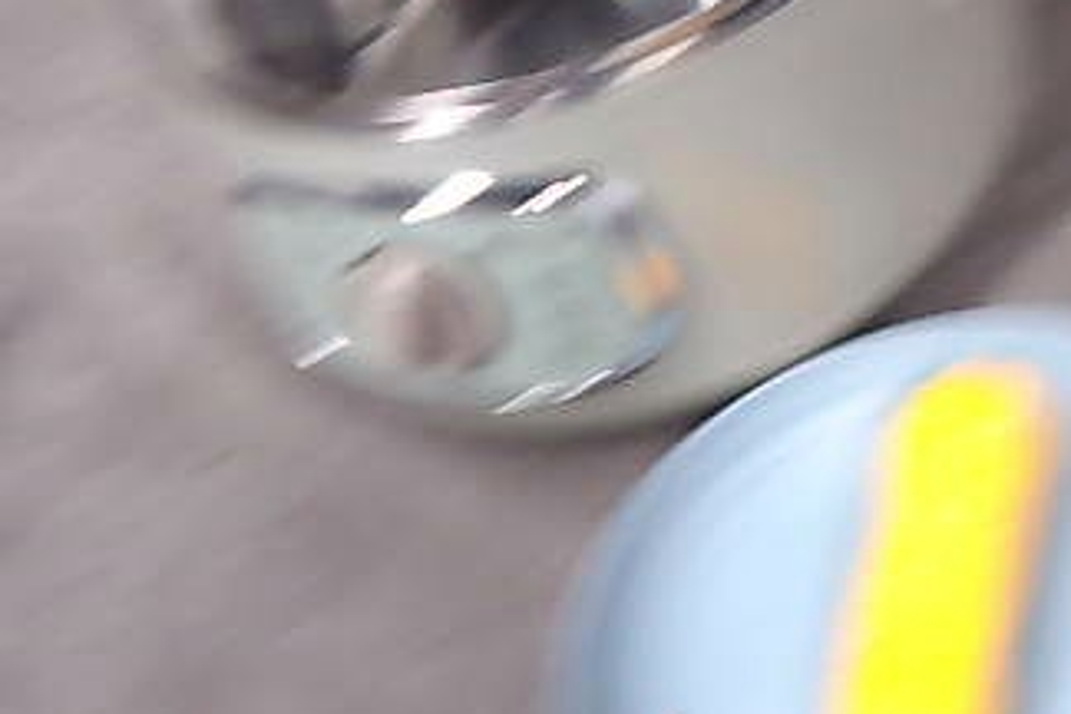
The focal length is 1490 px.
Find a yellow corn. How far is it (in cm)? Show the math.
Location: (970, 457)
Opposite edges: (849, 605), (1018, 636)
Span in the image = √((1018 - 849)² + (636 - 605)²) = 172 px
Real span ≈ 4.1 cm
Distance = focal length · real span / span in the image = 1490 · 4.1 / 172 = 35.5 cm
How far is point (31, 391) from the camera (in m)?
0.536
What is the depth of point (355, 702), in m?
0.426
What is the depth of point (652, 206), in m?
0.362
